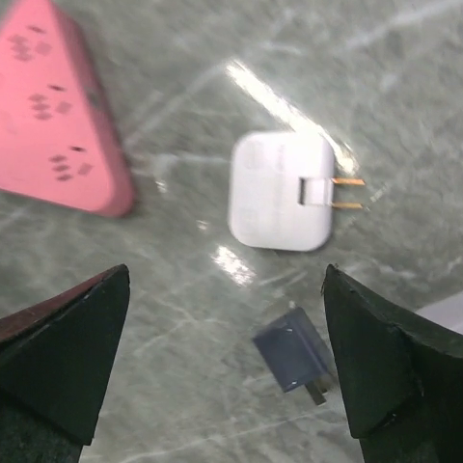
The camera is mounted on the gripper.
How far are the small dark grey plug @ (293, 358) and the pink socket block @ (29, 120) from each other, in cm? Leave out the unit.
21.3
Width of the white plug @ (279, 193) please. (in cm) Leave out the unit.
5.7
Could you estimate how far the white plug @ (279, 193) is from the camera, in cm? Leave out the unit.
20.9
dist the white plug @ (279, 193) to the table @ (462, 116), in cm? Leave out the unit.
10.3
